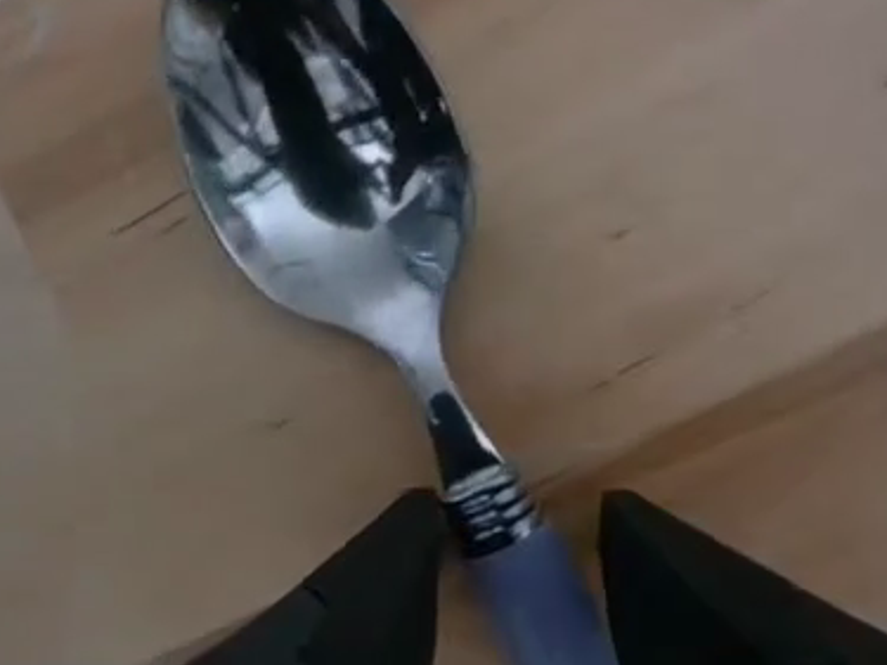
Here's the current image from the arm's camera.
Prompt: Suppose the blue handle seen at [531, 583] leans over sideways onto the silver spoon seen at [325, 157]. Which side of the blue handle seen at [531, 583] should be propped, right or left, camera's view?
Response: left

Prompt: Which piece, left or right, would the blue handle seen at [531, 583] land in if the picture were sliced top to bottom at a point between the silver spoon seen at [325, 157] and the blue handle seen at [531, 583]?
Response: right

Prompt: If pixel rows were numbered from the bottom of the photo upward, which of the silver spoon seen at [325, 157] or the blue handle seen at [531, 583] would sit on a lower-numbered row?
Response: the blue handle

